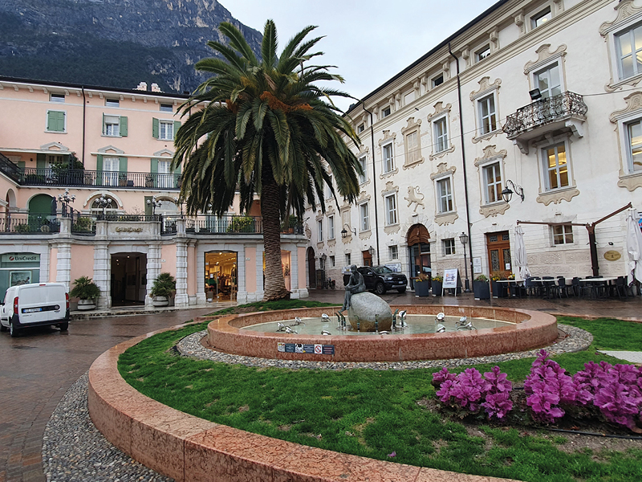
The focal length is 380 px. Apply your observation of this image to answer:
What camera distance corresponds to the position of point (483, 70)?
22.8 metres

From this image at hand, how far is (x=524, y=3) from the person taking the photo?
19.9 metres

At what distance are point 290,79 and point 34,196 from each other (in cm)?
2476

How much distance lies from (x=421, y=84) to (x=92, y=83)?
62334 millimetres

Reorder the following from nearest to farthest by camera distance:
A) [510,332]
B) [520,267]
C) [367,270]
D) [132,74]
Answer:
[510,332] → [520,267] → [367,270] → [132,74]

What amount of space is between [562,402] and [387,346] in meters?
2.68

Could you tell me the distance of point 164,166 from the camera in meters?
32.3

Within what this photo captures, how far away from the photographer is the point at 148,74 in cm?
7938

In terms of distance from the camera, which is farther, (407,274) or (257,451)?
(407,274)

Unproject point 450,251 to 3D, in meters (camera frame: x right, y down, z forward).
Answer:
(8.65, 0.72, 25.16)

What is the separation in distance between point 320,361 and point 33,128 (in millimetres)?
34286

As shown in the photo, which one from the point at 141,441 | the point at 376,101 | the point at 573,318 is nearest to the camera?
the point at 141,441

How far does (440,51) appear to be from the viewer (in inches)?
981

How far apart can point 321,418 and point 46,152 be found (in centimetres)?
3464

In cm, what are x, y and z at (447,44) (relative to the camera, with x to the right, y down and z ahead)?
(818, -1270, 2441)

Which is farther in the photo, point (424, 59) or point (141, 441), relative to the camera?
point (424, 59)

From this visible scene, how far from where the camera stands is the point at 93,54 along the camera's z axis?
78250 mm

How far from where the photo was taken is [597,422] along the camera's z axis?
3.39 meters

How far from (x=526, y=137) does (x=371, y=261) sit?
1614 cm

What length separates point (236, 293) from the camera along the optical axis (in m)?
25.5

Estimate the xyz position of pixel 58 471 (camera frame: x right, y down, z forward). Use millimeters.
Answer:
(-2393, 2093, 3434)

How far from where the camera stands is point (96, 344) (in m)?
11.1

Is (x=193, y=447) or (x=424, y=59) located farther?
(x=424, y=59)
